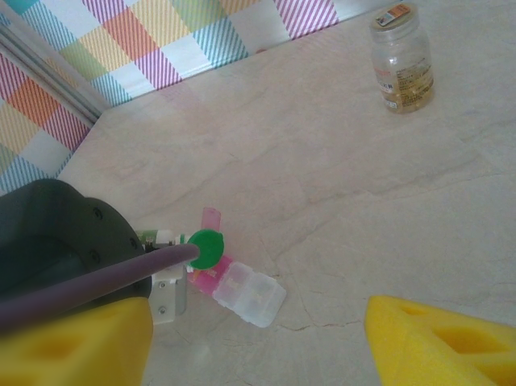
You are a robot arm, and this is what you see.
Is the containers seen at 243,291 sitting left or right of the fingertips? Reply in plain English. Left for the containers seen at 243,291.
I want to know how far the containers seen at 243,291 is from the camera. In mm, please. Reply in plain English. About 279 millimeters from the camera.
